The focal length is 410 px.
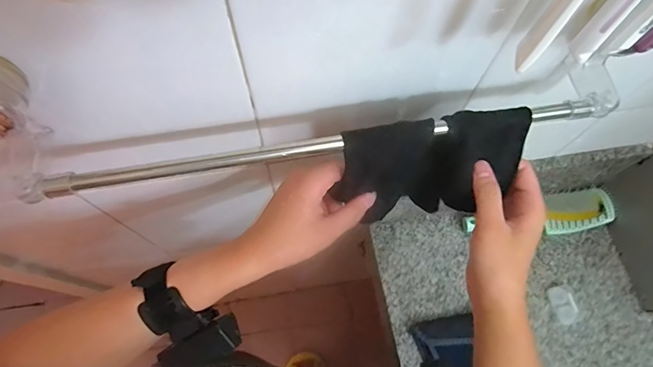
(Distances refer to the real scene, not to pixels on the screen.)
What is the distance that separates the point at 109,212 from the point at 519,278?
1.454 feet

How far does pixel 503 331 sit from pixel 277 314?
3.598 ft

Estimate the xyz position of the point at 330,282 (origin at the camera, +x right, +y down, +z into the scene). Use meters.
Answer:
(0.013, 0.327, 1.341)

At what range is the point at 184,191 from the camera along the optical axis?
46.2 cm

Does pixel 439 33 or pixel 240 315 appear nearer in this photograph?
pixel 439 33

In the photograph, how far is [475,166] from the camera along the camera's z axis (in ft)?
1.079

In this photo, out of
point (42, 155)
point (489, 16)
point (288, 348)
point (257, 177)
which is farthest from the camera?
point (288, 348)

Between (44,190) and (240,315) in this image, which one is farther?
(240,315)

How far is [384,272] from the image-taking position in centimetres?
64.8

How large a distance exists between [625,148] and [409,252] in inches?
13.67

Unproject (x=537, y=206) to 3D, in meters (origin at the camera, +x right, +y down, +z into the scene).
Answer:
(0.172, 0.019, 0.330)

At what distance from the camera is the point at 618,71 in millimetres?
440

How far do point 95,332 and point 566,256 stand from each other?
681mm

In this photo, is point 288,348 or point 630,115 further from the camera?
point 288,348

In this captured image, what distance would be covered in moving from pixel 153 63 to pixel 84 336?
22.3 centimetres

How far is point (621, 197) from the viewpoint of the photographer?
66.3cm

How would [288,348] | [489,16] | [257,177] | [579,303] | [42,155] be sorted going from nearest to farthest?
[489,16] → [42,155] → [257,177] → [579,303] → [288,348]

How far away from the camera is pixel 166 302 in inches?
13.03

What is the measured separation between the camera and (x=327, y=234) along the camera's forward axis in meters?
0.343

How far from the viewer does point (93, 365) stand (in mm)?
325

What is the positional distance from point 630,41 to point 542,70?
0.135 m

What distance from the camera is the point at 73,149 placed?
33.4 cm

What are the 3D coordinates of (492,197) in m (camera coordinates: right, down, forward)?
(0.132, 0.011, 0.322)
